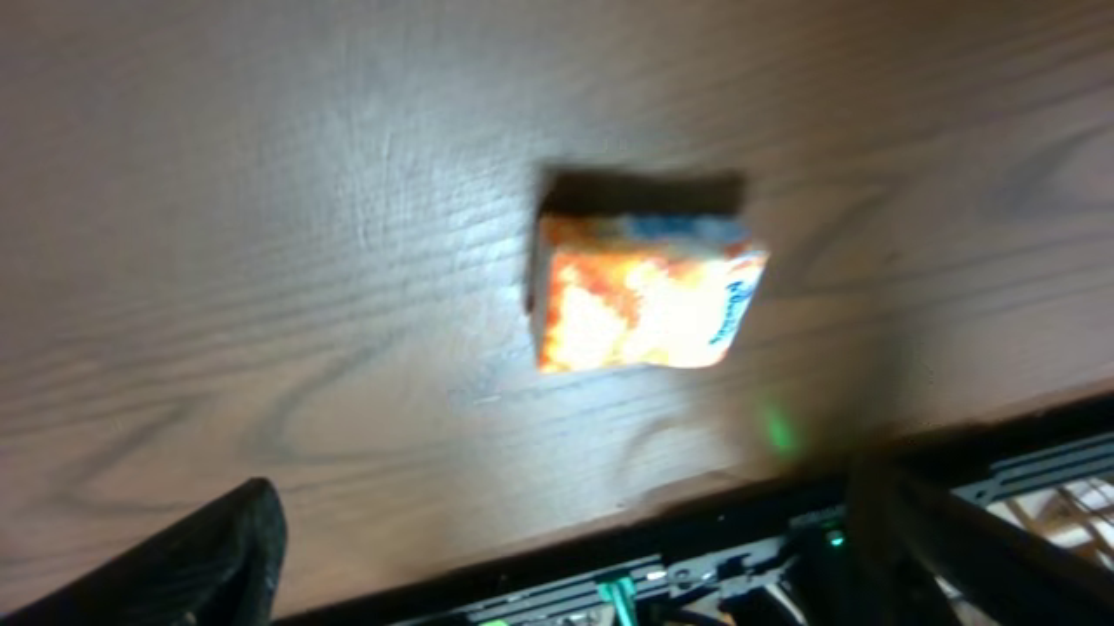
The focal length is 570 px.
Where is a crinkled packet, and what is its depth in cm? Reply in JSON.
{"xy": [644, 279], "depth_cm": 18.7}
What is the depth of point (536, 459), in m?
0.29
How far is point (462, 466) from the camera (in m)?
0.28
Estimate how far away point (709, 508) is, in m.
0.35
